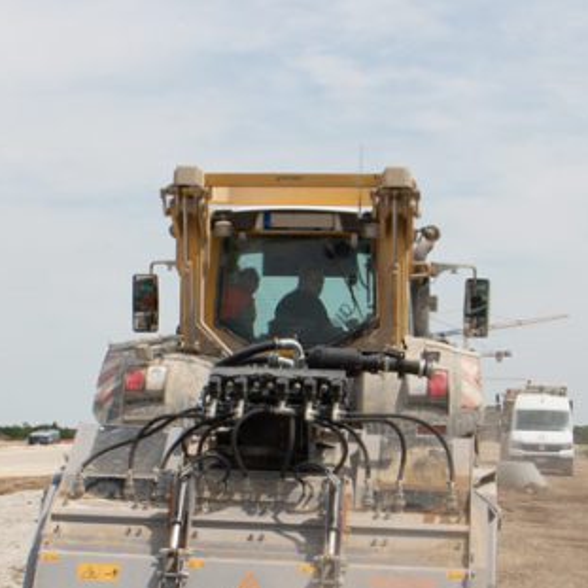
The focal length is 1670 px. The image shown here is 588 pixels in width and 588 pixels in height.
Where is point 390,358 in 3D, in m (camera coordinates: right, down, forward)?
(0.63, 0.42, 10.99)

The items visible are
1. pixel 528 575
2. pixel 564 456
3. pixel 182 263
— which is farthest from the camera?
pixel 564 456

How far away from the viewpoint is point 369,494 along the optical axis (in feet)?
32.9

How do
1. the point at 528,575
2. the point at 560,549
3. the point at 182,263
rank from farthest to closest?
the point at 560,549 > the point at 528,575 > the point at 182,263

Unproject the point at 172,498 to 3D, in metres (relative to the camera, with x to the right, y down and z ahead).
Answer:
(-0.70, 1.18, 9.60)

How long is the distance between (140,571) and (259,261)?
3.50 meters

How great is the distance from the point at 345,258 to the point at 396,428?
184cm

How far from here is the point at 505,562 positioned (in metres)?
19.5

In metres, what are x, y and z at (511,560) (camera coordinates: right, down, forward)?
(2.61, 3.20, 19.96)

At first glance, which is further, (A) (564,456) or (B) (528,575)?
(A) (564,456)

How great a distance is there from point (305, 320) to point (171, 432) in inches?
63.5

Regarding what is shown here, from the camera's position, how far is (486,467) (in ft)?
36.0

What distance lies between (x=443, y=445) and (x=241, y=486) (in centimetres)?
132

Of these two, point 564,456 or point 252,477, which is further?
point 564,456

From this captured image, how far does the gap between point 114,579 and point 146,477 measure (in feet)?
3.44

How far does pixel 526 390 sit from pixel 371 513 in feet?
115

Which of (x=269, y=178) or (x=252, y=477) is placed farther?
(x=269, y=178)

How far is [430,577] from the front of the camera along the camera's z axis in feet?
29.6

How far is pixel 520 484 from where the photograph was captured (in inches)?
1512

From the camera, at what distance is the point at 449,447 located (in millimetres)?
10348

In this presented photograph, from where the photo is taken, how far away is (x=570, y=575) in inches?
730

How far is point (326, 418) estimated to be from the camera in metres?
10.2

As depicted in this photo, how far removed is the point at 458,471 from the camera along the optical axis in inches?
403
